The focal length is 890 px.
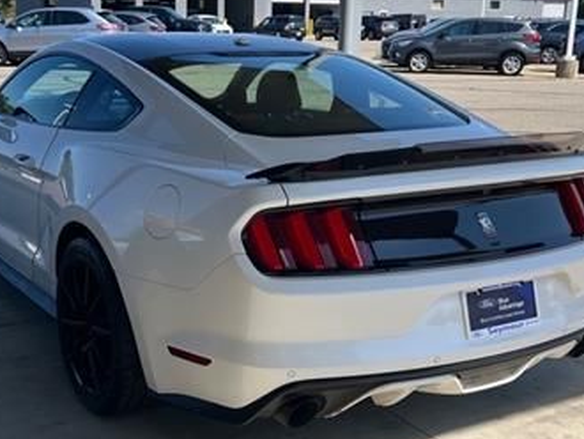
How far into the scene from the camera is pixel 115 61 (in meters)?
4.05

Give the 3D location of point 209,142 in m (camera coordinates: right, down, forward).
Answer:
(-0.31, -0.29, 3.31)

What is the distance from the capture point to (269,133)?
11.4ft

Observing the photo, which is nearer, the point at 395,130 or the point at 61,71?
the point at 395,130

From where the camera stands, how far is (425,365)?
3046 mm

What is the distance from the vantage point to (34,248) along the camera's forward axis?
13.9ft

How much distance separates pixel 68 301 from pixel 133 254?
70 cm

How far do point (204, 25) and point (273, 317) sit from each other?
110ft

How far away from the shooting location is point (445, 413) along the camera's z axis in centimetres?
393

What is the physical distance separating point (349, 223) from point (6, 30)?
85.6 ft

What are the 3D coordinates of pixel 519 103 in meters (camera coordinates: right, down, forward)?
(4.60, -2.34, 18.53)

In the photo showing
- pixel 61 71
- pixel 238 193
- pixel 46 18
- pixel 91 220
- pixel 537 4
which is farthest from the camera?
pixel 537 4

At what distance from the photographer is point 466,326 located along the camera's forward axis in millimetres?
3115

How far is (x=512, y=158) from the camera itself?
132 inches

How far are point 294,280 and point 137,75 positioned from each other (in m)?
1.48

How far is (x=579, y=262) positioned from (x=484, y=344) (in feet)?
1.90

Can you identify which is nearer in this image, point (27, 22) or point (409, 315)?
point (409, 315)

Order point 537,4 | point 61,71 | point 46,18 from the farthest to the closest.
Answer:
point 537,4, point 46,18, point 61,71

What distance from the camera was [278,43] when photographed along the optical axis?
4.82 meters

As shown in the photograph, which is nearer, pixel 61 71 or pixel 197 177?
pixel 197 177

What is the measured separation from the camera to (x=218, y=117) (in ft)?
11.5

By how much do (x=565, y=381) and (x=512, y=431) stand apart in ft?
2.15

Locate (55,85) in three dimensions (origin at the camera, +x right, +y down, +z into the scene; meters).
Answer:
(-1.20, -0.68, 4.45)
